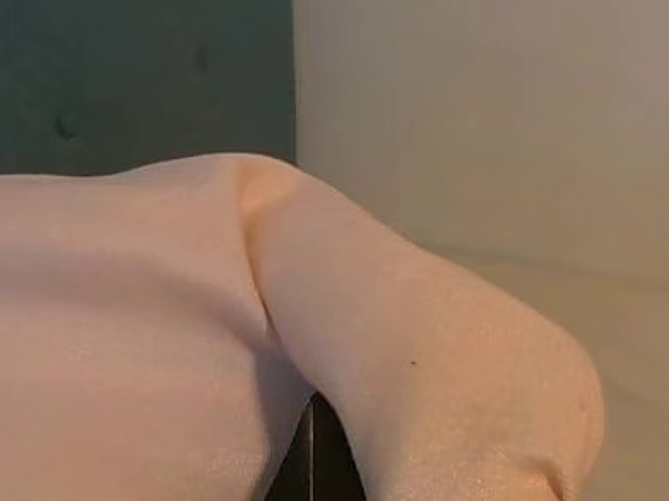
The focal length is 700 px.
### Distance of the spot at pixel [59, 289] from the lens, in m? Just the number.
0.106

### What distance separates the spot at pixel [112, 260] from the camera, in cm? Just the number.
10.8

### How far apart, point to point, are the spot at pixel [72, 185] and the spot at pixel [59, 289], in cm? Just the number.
2.2

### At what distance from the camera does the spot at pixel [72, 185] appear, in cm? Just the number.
12.0

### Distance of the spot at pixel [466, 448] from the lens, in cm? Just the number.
6.9

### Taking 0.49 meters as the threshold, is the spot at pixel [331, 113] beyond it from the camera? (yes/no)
Yes

